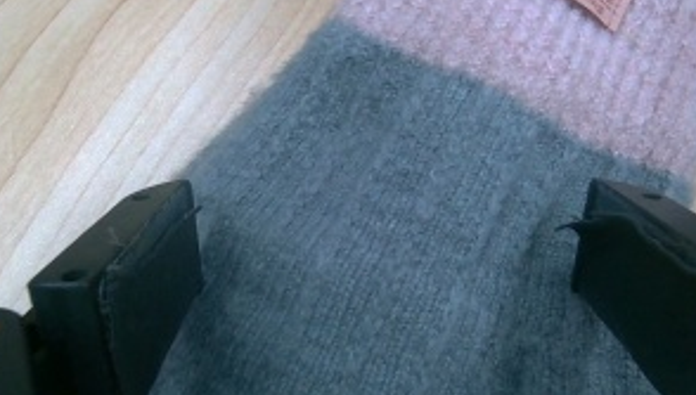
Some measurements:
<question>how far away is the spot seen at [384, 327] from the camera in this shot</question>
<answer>3.8 in</answer>
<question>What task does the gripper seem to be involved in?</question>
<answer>Handling or folding cloth</answer>
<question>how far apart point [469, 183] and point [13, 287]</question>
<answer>4.0 in</answer>
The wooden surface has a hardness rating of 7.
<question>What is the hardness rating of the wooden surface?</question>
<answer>7</answer>
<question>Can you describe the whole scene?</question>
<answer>The open black jaws of a gripper are seen over soft, ribbed fabric with a blue-grey part and a pale pink part. The fabric lies on a light wooden surface with visible grain. A small piece of an orange-pink tag shows at the top edge.</answer>
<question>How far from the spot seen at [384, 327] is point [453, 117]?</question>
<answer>1.8 in</answer>
